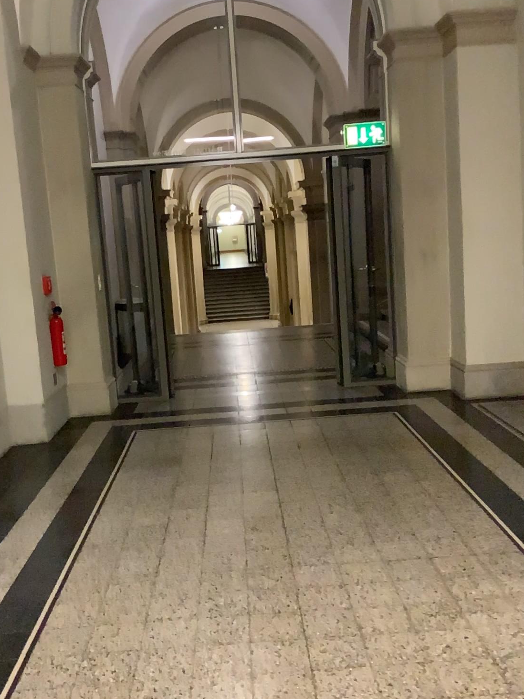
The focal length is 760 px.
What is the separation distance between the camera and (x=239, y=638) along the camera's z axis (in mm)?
2820

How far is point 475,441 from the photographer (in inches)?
198

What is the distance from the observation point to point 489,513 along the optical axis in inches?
150

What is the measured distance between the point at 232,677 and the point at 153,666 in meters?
0.29

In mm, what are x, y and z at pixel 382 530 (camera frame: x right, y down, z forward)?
(575, 867, 3704)

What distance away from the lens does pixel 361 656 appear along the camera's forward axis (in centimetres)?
266

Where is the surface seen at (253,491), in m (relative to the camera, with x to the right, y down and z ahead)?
(-0.05, 0.81, 4.37)

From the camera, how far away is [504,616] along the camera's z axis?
113 inches

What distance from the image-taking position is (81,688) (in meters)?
2.54

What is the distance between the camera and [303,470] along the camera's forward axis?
15.4 feet

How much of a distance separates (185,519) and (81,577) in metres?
0.74

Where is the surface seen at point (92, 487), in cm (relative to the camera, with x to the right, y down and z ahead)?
(-102, 83, 457)

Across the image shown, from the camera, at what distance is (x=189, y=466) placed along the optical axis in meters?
4.88

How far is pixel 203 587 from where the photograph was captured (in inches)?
127
